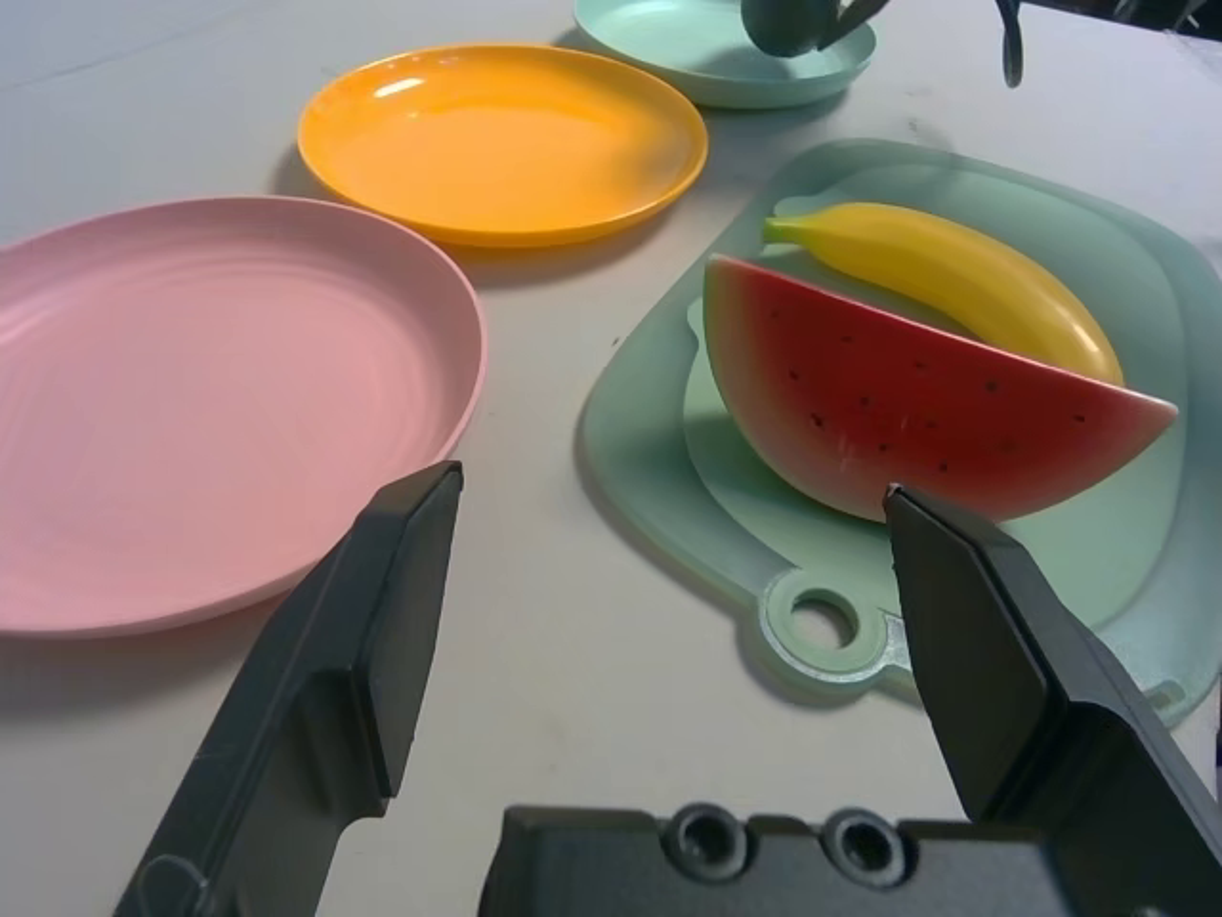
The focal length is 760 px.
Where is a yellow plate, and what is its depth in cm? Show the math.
Position in the image: (482, 144)
Edges: (298, 146), (707, 146)
Apparent span = 707 - 298 = 409 px
Actual span: about 19.5 cm
Distance = focal length * actual span / apparent span = 760 * 19.5 / 409 = 36.2 cm
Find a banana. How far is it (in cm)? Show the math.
Position in the image: (923, 256)
Edges: (940, 310), (976, 232)
Apparent span = sqrt((976 - 940)^2 + (310 - 232)^2) = 86 px
Actual span: about 3.6 cm
Distance = focal length * actual span / apparent span = 760 * 3.6 / 86 = 31.8 cm
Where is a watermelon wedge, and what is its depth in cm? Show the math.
Position in the image: (860, 400)
Edges: (709, 358), (1089, 484)
Apparent span = sqrt((1089 - 709)^2 + (484 - 358)^2) = 400 px
Actual span: about 10.8 cm
Distance = focal length * actual span / apparent span = 760 * 10.8 / 400 = 20.5 cm
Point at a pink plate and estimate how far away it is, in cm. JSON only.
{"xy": [226, 367], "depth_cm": 26.2}
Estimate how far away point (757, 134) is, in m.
0.430
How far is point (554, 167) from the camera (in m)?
0.379
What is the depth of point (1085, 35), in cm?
59.0
